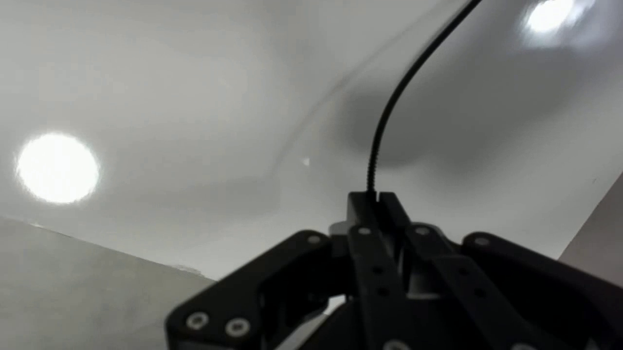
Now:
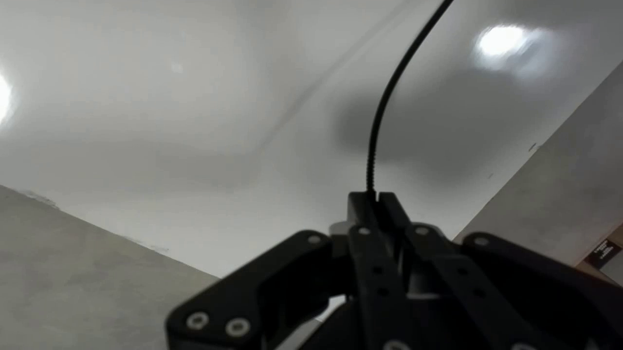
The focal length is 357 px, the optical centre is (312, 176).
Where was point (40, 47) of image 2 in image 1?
[182, 149]
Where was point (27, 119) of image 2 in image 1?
[177, 207]
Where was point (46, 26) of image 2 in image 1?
[185, 131]
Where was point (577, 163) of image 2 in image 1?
out of view
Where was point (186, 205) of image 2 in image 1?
hidden
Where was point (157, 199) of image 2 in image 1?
hidden
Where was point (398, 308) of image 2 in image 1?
on the gripper
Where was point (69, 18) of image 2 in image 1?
[201, 121]
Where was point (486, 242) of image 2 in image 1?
on the gripper
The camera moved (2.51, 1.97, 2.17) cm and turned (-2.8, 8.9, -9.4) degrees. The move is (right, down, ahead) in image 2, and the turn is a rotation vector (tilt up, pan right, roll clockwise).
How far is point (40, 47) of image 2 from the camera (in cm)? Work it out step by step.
In image 1: (182, 149)
Lens distortion: small
Without the rotation = (182, 149) rotated by (2.8, -8.9, 9.4) degrees = (122, 101)
Disparity in x = 122 − 40 = 82 px
Pixels from centre = 122 − 312 = -190 px
Depth = (focal length × move right − pixels from centre × move ahead) ÷ disparity = (357 × 2.51 − (-190) × 2.17) ÷ 82 = (896.07 − (-412.3)) ÷ 82 = 1308.37 ÷ 82 = 16.0 cm
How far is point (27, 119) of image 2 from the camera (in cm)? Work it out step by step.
In image 1: (177, 207)
Lens distortion: small
Without the rotation = (177, 207) rotated by (2.8, -8.9, 9.4) degrees = (107, 162)
Disparity in x = 107 − 27 = 80 px
Pixels from centre = 107 − 312 = -205 px
Depth = (focal length × move right − pixels from centre × move ahead) ÷ disparity = (357 × 2.51 − (-205) × 2.17) ÷ 80 = (896.07 − (-444.85)) ÷ 80 = 1340.92 ÷ 80 = 16.8 cm
